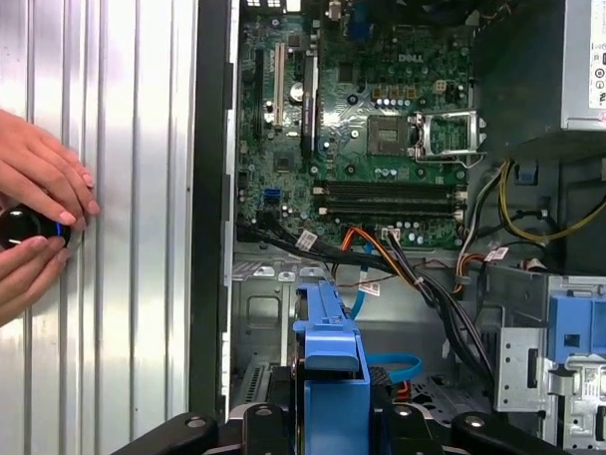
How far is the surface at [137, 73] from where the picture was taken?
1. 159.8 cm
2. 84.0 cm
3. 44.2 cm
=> 3.
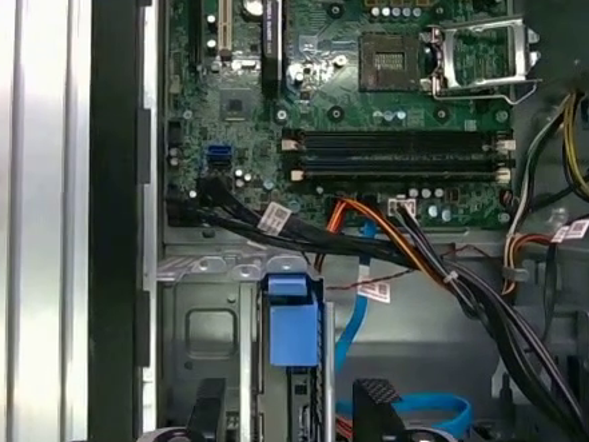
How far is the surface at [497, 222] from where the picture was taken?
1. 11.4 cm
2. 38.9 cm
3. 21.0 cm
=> 2.
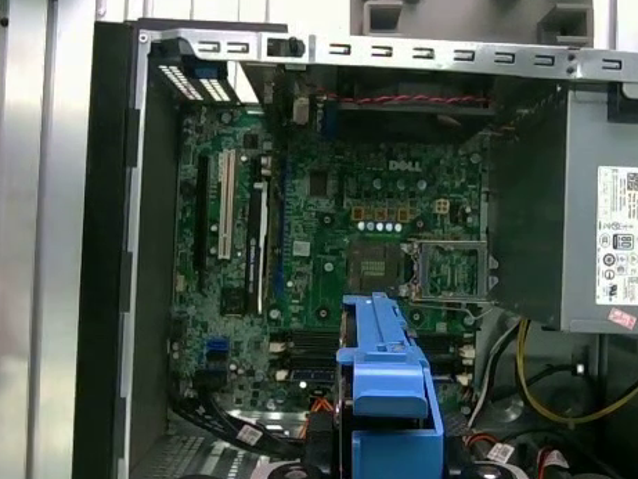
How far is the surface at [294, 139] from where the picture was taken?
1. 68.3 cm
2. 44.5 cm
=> 2.
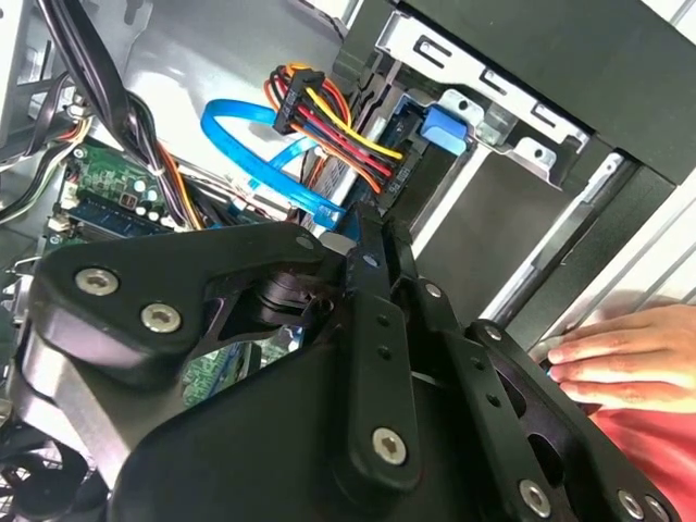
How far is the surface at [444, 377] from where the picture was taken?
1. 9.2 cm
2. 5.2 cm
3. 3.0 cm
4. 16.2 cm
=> 1.
